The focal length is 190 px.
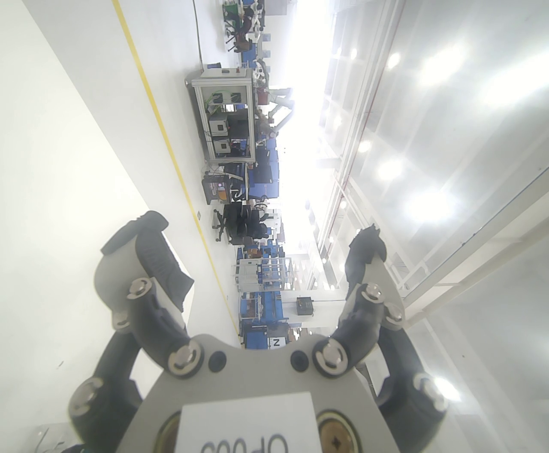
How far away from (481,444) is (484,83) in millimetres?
6102

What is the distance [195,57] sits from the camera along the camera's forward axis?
2920 mm

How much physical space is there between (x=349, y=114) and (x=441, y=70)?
277.7cm

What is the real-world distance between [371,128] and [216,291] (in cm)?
617.1

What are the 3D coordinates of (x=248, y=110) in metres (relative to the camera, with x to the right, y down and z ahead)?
(-0.246, -1.817, 3.035)

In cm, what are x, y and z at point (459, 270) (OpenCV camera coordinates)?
(306.8, 72.1, 300.8)

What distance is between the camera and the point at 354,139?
6092 millimetres

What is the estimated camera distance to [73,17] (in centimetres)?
108.5

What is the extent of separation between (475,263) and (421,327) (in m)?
2.476

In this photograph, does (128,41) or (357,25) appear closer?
(128,41)

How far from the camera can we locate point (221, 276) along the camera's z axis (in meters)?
4.256

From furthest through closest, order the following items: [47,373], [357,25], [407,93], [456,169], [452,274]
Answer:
[357,25]
[407,93]
[456,169]
[452,274]
[47,373]

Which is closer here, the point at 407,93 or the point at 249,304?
the point at 407,93

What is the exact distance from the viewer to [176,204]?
7.351ft

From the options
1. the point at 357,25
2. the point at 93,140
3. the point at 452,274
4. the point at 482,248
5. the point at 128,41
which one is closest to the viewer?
the point at 93,140

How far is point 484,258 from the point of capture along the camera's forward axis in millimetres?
2791

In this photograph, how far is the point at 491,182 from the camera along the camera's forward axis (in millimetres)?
3040

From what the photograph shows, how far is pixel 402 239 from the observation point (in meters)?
4.885

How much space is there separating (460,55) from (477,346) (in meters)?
5.164

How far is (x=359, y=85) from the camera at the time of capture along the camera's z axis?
18.201 ft

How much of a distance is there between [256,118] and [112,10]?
2.258 m

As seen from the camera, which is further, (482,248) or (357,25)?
(357,25)

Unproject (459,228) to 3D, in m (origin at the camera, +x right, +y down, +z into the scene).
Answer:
(3.642, 0.064, 3.563)
